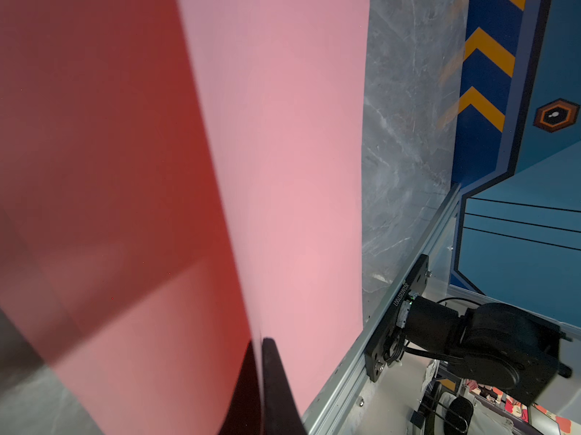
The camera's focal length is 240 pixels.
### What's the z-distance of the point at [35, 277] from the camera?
~0.071 metres

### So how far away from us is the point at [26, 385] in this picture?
~0.075 metres

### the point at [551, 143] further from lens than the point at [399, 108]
Yes

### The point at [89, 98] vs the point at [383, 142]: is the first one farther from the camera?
No

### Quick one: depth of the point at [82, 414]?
~0.090 metres

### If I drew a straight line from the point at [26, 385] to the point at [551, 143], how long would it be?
~0.648 metres

